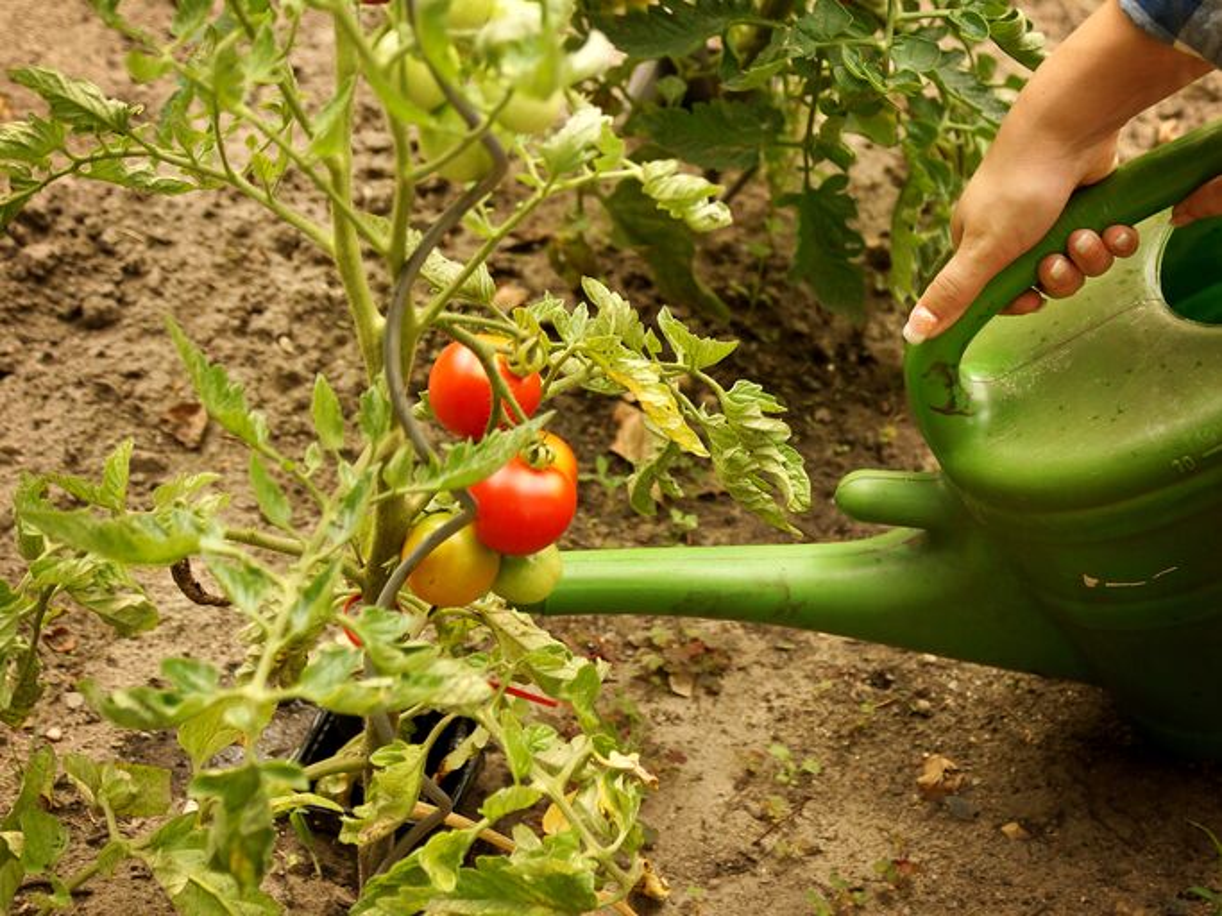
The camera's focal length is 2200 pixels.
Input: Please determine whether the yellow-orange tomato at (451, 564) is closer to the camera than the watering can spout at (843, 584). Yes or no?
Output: yes
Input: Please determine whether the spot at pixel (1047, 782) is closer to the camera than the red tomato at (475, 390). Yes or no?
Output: no
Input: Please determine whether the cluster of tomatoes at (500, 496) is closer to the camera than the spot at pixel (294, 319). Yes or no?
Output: yes
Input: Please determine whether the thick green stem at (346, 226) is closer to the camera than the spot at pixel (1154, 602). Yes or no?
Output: yes
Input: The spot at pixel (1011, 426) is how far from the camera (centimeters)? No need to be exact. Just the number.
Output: 126
